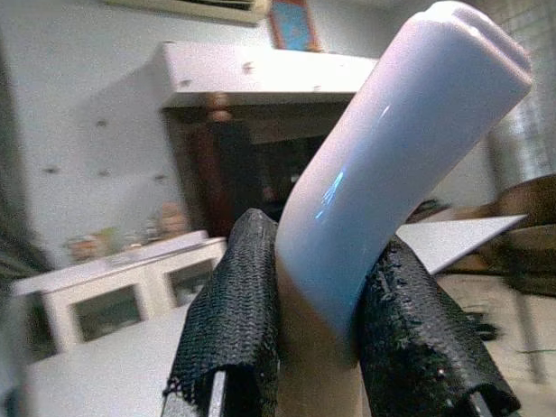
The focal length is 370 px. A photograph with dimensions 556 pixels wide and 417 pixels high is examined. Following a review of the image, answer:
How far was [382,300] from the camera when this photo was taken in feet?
0.210

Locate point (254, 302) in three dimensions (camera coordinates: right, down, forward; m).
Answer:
(-0.004, 0.016, 0.061)

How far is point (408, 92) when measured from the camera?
0.215 ft

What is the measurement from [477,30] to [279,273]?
58 millimetres

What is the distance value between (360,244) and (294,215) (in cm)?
1.4

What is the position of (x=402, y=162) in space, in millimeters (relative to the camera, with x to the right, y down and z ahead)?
(23, -9, 67)

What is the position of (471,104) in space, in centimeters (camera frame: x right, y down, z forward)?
(3.5, -1.9, 6.5)

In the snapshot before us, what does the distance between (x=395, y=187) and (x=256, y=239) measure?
0.030 meters

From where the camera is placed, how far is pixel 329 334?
0.074 meters

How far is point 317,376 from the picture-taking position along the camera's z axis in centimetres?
7.8

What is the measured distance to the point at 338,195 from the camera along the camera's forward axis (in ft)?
0.228

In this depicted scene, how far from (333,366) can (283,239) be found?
0.093 feet

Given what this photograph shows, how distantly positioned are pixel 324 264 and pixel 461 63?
0.143 feet

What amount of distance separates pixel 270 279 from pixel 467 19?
0.059 metres

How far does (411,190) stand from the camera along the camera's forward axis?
0.069m

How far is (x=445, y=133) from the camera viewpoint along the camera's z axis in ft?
0.217

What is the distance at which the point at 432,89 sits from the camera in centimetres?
6.4

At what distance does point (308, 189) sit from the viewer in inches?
2.92
